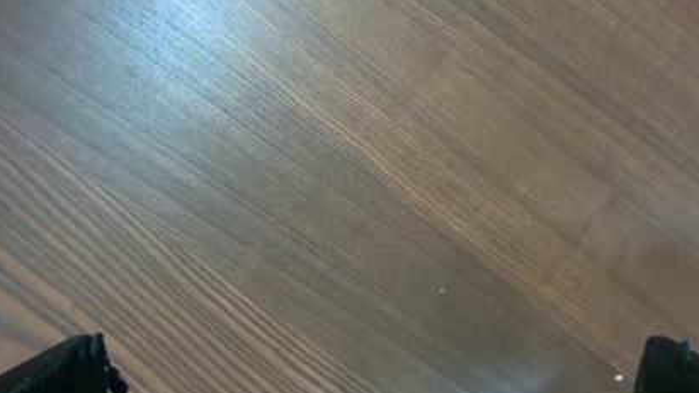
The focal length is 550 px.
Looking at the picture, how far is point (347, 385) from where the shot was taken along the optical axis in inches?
15.71

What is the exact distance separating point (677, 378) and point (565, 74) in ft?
1.174

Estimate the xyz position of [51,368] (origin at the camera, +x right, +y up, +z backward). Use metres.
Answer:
(-0.044, -0.025, -0.084)

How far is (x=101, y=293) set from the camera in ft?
1.256

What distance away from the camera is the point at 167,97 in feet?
1.244

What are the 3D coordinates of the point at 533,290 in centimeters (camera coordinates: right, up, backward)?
(13.6, -6.9, -40.6)

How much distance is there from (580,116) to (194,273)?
30.1 centimetres

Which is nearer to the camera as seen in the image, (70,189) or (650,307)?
(70,189)

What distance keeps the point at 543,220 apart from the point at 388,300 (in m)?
0.129

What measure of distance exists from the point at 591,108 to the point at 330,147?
198 millimetres

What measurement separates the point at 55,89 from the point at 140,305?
156 millimetres

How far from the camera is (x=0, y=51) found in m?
0.370

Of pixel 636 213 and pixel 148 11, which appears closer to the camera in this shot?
pixel 148 11

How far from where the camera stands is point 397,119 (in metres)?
0.392

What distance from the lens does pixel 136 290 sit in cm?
38.4

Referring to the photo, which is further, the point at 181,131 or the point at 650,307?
the point at 650,307

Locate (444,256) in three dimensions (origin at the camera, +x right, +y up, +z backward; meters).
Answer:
(0.069, -0.043, -0.400)

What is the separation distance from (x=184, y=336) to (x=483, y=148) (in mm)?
248

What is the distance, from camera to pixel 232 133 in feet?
1.259

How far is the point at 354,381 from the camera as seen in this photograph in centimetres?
39.9

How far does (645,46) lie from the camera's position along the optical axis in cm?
40.5
